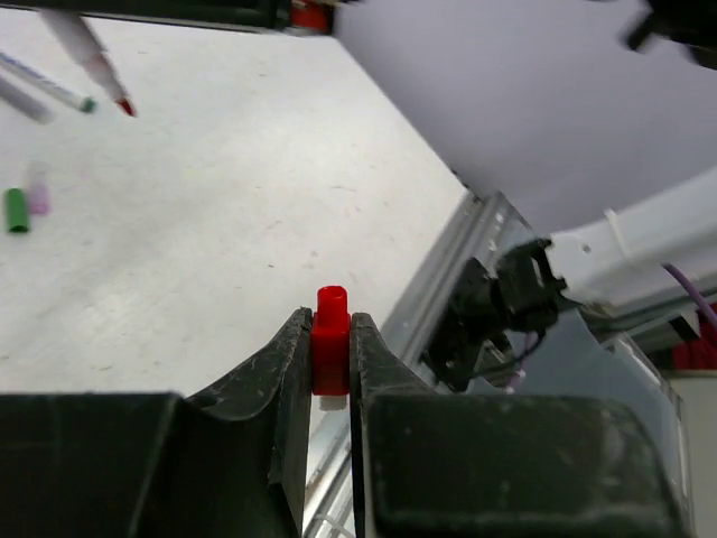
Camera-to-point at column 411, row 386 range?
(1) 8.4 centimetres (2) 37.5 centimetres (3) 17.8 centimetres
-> (1) 8.4 centimetres
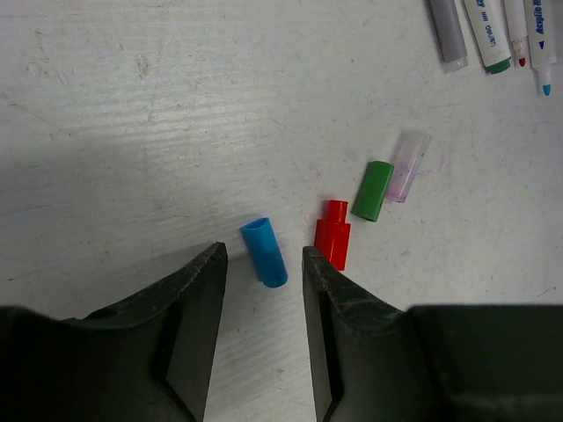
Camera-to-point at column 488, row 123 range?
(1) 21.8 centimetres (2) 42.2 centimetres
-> (1) 21.8 centimetres
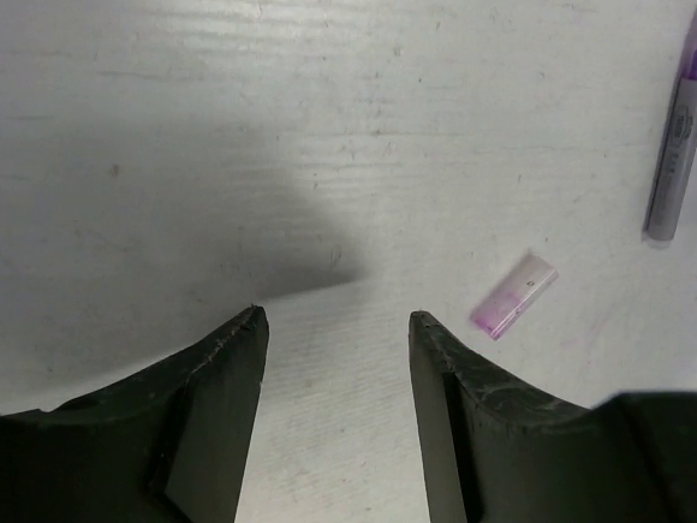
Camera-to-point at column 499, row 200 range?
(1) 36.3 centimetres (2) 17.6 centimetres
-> (2) 17.6 centimetres
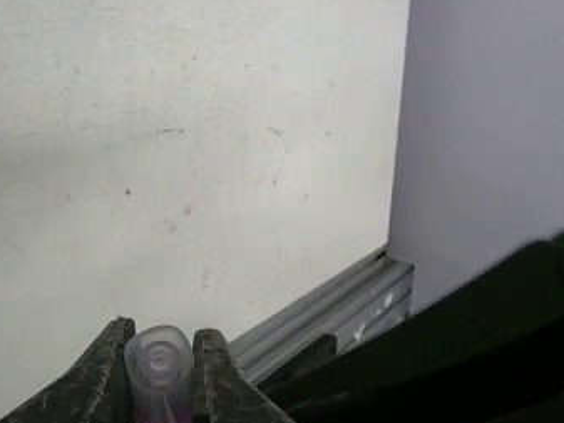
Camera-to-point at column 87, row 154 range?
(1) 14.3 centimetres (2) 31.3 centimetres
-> (2) 31.3 centimetres
